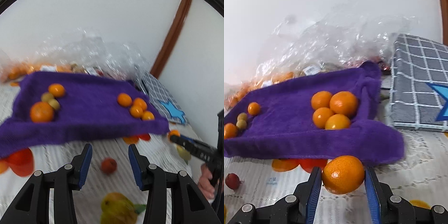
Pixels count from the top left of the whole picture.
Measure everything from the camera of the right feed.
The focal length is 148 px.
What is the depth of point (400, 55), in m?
0.27
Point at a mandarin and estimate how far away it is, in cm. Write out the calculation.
Pixel: (343, 174)
Opposite edges: (323, 182), (364, 167)
Apparent span = √((364 − 323)² + (182 − 167)²) = 44 px
Actual span ≈ 3.5 cm
Depth = focal length × actual span ÷ apparent span = 148 × 3.5 ÷ 44 = 11.8 cm
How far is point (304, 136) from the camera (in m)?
0.16
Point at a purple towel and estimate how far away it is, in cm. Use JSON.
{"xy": [283, 124], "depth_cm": 25.1}
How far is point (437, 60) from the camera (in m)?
0.26
